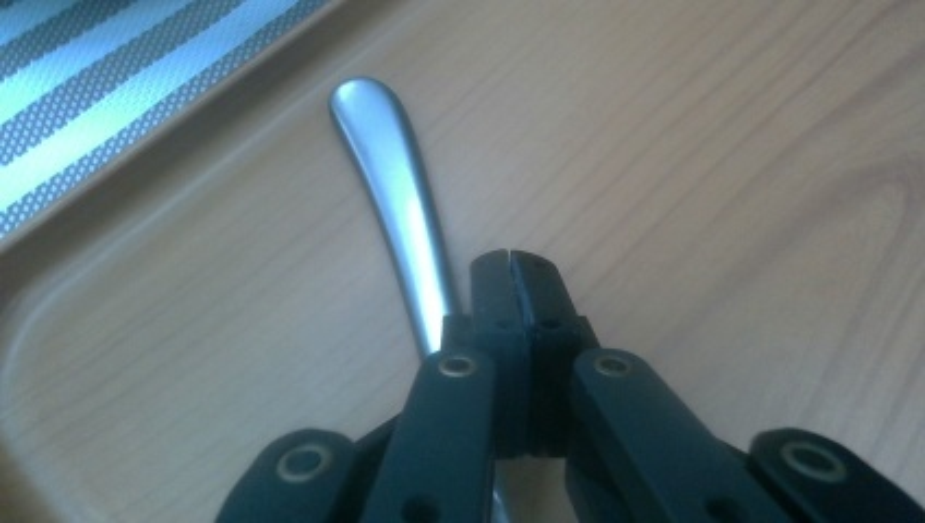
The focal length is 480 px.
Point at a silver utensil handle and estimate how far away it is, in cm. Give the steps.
Position in the image: (395, 177)
Edge pixels: (380, 220), (431, 201)
Size in the image = √((431 - 380)² + (220 - 201)²) = 54 px
Physical size ≈ 1.4 cm
Depth = focal length · physical size / size in the image = 480 · 1.4 / 54 = 12.4 cm
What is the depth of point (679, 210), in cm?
12.5
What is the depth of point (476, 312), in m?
0.081
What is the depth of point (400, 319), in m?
0.113
